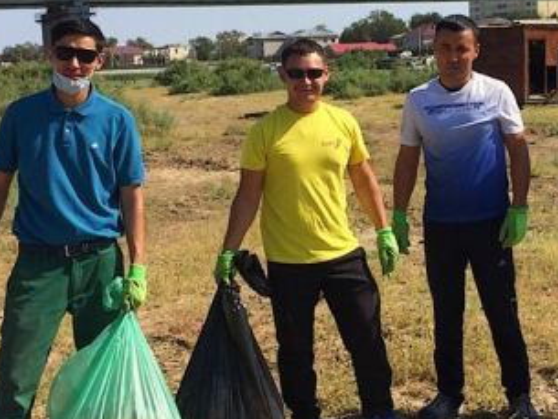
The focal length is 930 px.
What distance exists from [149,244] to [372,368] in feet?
18.0

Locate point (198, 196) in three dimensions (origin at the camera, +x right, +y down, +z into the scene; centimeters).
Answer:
(-109, -19, 1312)

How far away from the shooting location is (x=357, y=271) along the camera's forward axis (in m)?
4.26

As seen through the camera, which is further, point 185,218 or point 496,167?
point 185,218

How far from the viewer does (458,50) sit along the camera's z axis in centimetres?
420

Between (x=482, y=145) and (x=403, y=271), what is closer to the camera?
(x=482, y=145)

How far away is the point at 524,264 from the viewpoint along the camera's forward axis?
7.54 m

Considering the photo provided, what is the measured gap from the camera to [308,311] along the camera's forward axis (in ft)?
14.1

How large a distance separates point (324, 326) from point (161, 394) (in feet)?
9.25

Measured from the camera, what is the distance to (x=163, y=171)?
1628cm

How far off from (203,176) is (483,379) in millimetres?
10728

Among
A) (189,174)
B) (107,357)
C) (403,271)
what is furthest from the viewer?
(189,174)

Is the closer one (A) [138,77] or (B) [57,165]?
(B) [57,165]

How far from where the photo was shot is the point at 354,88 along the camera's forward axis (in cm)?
3638

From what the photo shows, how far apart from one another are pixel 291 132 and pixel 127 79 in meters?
58.3

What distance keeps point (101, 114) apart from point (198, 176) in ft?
37.9

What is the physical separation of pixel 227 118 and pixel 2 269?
20.0 m

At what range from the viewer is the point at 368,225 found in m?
10.0

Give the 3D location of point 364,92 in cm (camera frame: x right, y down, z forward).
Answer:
(340, -462, 3656)

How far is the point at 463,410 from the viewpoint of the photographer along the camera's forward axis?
4.72 meters

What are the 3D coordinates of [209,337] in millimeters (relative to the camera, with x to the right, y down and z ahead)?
(-296, 556, 4177)

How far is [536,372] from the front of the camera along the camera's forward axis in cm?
524

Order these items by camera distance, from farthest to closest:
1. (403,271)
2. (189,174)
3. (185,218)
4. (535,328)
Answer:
(189,174) > (185,218) > (403,271) > (535,328)
